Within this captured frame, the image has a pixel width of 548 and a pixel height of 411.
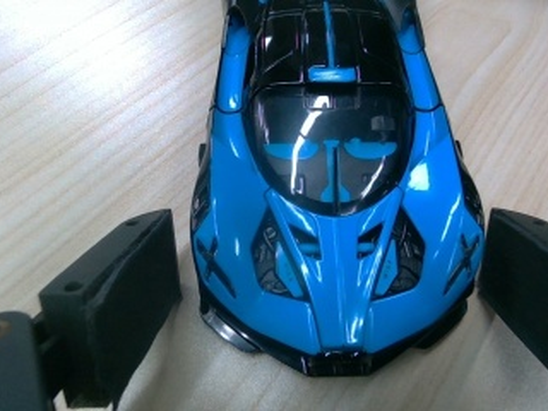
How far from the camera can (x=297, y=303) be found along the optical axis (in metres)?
0.075

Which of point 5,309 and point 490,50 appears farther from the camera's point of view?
point 490,50

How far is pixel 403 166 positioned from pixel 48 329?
74 mm

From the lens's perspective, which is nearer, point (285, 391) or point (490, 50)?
point (285, 391)

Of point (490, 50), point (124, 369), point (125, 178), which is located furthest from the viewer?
point (490, 50)

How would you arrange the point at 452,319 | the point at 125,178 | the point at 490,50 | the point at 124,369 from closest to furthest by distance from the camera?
the point at 124,369
the point at 452,319
the point at 125,178
the point at 490,50

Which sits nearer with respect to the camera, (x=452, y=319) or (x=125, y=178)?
(x=452, y=319)

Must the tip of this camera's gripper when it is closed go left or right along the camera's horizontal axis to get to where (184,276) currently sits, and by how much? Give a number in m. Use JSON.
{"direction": "left", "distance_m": 0.040}

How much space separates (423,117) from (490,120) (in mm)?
57

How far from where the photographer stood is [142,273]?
75mm

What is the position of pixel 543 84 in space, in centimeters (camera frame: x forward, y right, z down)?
(13.3, 10.1, -4.5)

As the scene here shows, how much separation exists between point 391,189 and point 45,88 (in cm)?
13.2

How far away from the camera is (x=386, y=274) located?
0.249 ft

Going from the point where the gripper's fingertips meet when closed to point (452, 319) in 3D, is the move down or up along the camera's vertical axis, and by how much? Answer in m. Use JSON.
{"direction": "down", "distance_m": 0.021}

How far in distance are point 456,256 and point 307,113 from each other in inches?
1.77

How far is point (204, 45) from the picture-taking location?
0.149 m

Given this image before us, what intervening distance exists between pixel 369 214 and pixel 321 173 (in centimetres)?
1.4

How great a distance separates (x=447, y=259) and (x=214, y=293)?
0.049 m

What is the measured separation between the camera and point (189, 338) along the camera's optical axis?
0.096 metres

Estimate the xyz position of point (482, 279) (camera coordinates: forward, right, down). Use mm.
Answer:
(90, 52, 19)

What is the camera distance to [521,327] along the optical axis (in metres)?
0.074

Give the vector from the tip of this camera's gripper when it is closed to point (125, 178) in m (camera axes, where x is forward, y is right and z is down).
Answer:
(0.007, -0.062, -0.016)

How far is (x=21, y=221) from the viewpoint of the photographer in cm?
11.4

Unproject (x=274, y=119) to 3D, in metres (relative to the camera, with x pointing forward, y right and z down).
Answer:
(0.087, 0.000, -0.020)

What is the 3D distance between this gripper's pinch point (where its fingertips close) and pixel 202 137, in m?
0.052

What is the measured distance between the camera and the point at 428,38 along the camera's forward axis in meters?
0.148

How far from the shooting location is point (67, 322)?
0.061 m
